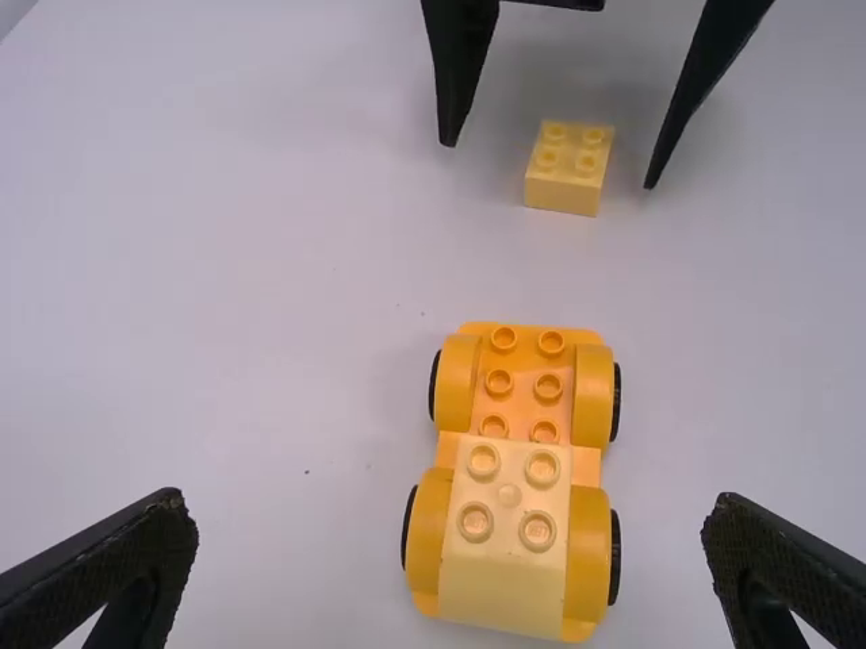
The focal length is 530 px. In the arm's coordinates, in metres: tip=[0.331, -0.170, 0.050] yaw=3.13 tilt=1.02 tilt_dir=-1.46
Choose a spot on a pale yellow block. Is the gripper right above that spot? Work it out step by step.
Pale yellow block: at (506, 523)
Where the gripper would land: (482, 558)
Offset right in the picture: about 0.007 m
Offset up in the picture: about 0.008 m
Picture right, in the arm's axes = (cos(yaw), sin(yaw)) = (cos(3.13), sin(3.13)) = (-1.000, 0.012)
Picture up, in the arm's axes = (-sin(yaw), cos(yaw)) = (-0.012, -1.000)
Move = offset right * picture right + offset up * picture up = 0.007 * (-1.000, 0.012) + 0.008 * (-0.012, -1.000) = (-0.007, -0.008) m
Goal = tip + move = (0.331, -0.170) + (-0.007, -0.008) = (0.324, -0.178) m
Length of the move = sqrt((-0.007)^2 + (-0.008)^2) = 0.011 m
Lined up (within 0.02 m)? 0.011 < 0.02, so yes
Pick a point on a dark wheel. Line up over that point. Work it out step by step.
Dark wheel: at (407, 517)
Where the gripper would land: (482, 558)
Offset right in the picture: about -0.022 m
Offset up in the picture: about 0.014 m
Picture right, in the arm's axes = (cos(yaw), sin(yaw)) = (cos(3.13), sin(3.13)) = (-1.000, 0.012)
Picture up, in the arm's axes = (-sin(yaw), cos(yaw)) = (-0.012, -1.000)
Move = offset right * picture right + offset up * picture up = -0.022 * (-1.000, 0.012) + 0.014 * (-0.012, -1.000) = (0.022, -0.014) m
Goal = tip + move = (0.331, -0.170) + (0.022, -0.014) = (0.353, -0.184) m
Length of the move = sqrt(0.022^2 + (-0.014)^2) = 0.026 m
Already lined up (within 0.02 m)? 0.026 >= 0.02, so no
